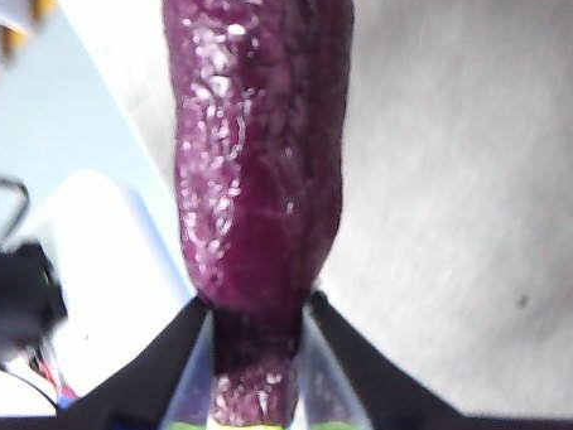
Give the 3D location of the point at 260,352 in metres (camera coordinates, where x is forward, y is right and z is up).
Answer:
(0.121, -0.005, -0.029)

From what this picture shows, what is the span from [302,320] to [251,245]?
0.069 ft

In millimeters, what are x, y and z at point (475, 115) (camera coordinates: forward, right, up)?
(228, 74, 40)

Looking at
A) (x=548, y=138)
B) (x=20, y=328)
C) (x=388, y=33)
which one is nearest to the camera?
(x=548, y=138)

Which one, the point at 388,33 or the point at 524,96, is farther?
the point at 388,33

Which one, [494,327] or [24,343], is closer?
[494,327]

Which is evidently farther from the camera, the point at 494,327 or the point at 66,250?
the point at 66,250

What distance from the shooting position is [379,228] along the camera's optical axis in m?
0.24

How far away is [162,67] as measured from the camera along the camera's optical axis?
300mm

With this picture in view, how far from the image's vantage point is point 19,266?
1.015 feet

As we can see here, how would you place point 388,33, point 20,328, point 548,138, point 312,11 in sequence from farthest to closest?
point 20,328, point 388,33, point 548,138, point 312,11

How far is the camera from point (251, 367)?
12.2 centimetres

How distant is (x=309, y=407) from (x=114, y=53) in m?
0.26

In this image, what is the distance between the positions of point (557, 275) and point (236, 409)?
140 millimetres

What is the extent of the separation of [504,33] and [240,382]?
0.17 metres

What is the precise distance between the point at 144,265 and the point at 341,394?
0.736 ft

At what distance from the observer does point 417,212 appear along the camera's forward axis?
236 millimetres

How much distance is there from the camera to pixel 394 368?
0.10 meters

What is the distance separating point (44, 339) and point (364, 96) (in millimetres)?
221

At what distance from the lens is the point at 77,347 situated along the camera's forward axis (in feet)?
1.02

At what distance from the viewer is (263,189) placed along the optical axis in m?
0.11

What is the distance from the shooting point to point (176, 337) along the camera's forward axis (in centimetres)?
10.4

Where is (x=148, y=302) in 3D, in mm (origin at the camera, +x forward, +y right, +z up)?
(296, -72, -46)
